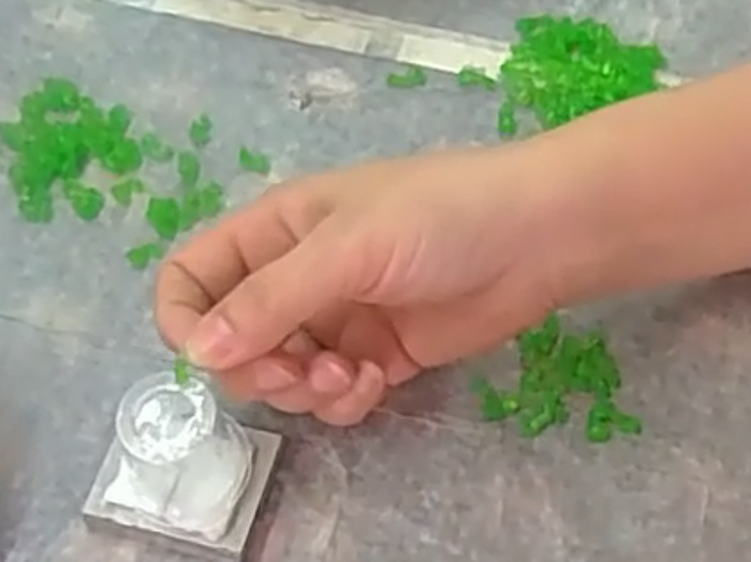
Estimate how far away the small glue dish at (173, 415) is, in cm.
30.0
